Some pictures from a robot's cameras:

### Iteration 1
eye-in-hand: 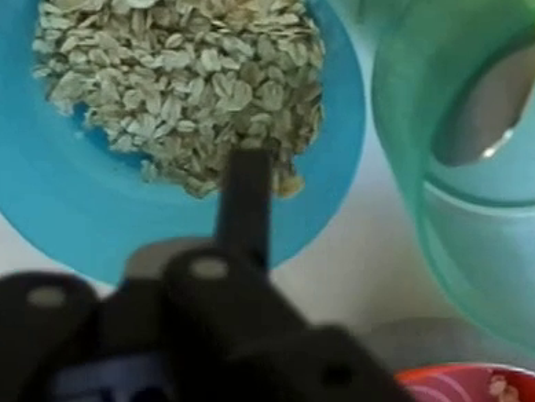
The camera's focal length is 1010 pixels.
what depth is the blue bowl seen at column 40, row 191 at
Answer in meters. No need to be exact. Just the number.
0.33

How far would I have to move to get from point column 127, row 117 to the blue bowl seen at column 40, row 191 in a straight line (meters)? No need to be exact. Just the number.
0.04

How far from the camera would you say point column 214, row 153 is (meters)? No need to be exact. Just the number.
0.34

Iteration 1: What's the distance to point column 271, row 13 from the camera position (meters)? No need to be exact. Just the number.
0.31

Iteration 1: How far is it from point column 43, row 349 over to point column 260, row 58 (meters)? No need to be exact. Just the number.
0.23


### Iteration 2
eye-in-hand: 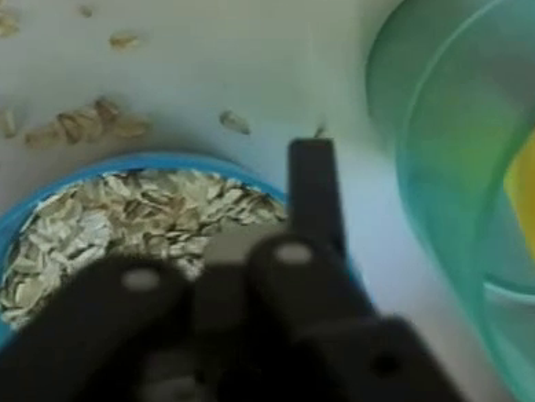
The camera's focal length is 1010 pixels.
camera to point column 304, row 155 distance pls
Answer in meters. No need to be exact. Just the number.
0.16

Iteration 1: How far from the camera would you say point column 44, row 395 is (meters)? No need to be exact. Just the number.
0.10

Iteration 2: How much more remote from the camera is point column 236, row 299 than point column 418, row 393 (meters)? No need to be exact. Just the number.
0.03

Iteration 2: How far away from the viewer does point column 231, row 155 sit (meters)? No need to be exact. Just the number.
0.32

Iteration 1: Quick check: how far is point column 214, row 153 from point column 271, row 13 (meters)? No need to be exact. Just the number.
0.05

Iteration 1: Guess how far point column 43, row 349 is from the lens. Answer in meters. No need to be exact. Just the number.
0.11

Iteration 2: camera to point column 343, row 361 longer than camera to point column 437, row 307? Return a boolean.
false

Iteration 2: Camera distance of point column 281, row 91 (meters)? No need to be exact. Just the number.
0.31

